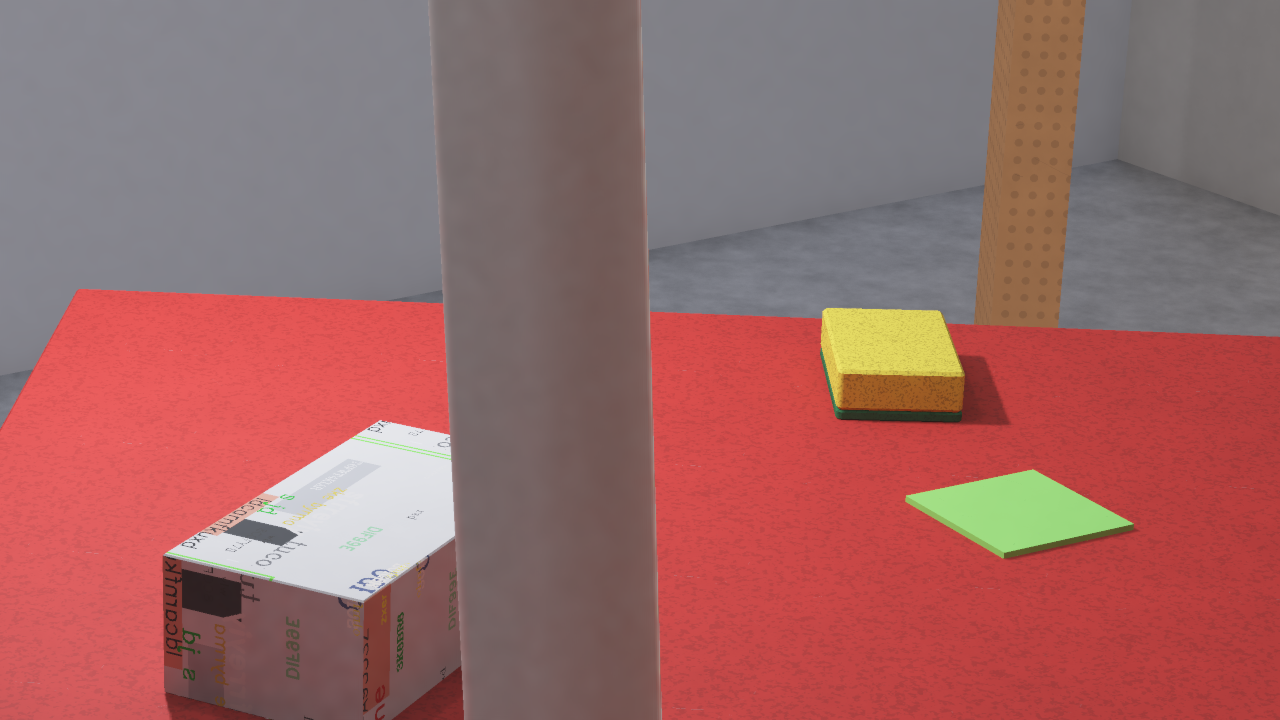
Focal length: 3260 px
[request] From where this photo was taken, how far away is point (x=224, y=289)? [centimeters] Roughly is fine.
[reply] 452 centimeters
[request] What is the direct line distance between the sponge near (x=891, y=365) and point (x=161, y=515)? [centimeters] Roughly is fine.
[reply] 44 centimeters
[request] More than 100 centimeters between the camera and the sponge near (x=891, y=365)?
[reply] yes
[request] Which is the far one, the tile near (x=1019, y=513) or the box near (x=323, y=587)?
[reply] the tile
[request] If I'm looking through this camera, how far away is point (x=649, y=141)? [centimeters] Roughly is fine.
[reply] 490 centimeters
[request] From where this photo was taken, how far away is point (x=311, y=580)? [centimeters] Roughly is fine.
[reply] 148 centimeters
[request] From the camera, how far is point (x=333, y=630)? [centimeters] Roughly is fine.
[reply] 147 centimeters
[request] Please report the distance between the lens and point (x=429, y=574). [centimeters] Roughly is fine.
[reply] 152 centimeters
